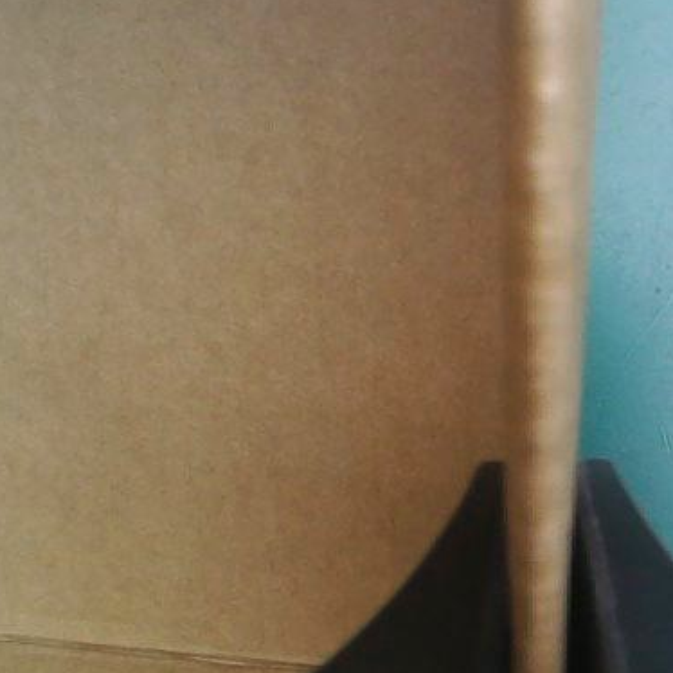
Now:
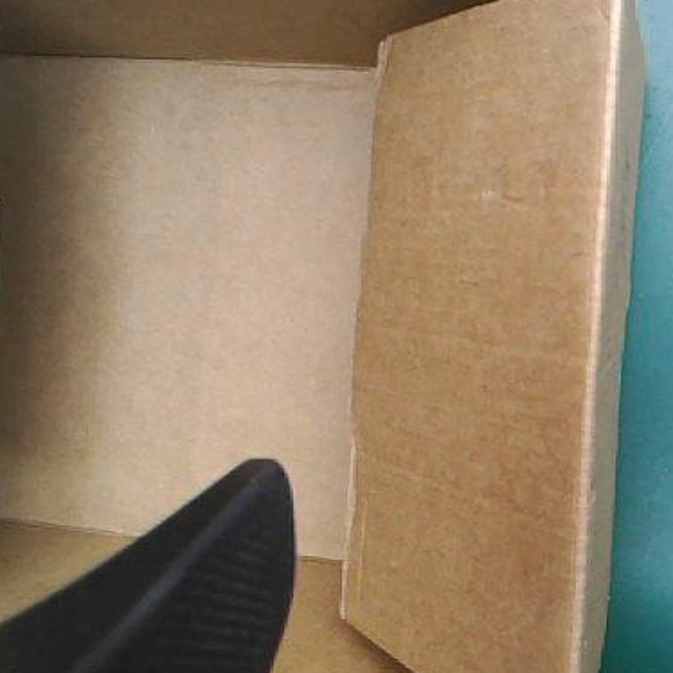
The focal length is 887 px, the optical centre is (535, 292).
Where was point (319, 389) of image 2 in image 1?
hidden
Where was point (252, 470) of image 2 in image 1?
on the gripper
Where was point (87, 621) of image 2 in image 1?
on the gripper
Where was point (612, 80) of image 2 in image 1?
moved
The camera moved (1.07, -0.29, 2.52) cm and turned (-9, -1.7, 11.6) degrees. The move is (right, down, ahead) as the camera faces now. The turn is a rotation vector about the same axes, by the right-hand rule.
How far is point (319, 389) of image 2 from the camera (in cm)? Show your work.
Match in image 1: hidden, so can't triangulate
Estimated depth ≈ 31.8 cm
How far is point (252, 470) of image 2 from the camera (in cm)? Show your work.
Match in image 1: it moves with the camera, so can't triangulate
Estimated depth ≈ 11.5 cm
